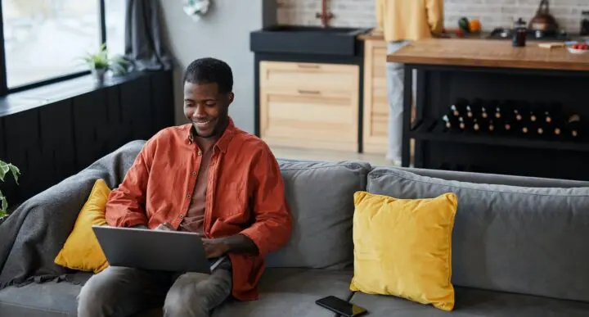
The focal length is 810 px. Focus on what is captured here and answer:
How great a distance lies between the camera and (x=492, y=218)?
276cm

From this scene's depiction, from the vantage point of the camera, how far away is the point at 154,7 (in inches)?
258

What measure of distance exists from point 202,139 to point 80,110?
261 cm

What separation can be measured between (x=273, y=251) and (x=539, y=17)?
12.9ft

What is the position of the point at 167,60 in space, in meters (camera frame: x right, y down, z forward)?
(-1.04, -0.80, 6.62)

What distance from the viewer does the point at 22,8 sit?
213 inches

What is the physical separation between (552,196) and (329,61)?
3638mm

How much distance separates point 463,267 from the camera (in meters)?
2.79

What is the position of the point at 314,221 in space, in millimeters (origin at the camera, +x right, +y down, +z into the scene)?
(73, 231, 2977)

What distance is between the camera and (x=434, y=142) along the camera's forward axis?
16.1ft

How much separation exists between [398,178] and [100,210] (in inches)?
43.8

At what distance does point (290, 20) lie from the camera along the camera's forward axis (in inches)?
273

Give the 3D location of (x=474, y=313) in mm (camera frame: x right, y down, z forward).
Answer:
(578, 498, 2615)

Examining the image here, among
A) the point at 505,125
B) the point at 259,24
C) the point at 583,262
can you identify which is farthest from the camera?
the point at 259,24

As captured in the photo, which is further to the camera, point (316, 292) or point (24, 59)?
point (24, 59)

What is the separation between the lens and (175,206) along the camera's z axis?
9.52 ft

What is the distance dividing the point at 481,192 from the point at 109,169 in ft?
4.88

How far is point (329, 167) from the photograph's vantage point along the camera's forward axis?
305 centimetres

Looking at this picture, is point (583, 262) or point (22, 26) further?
point (22, 26)

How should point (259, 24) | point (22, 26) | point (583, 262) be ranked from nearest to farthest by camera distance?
1. point (583, 262)
2. point (22, 26)
3. point (259, 24)

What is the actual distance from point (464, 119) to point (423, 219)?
2027 millimetres

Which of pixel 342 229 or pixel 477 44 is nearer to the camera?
pixel 342 229

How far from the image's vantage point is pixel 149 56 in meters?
6.57
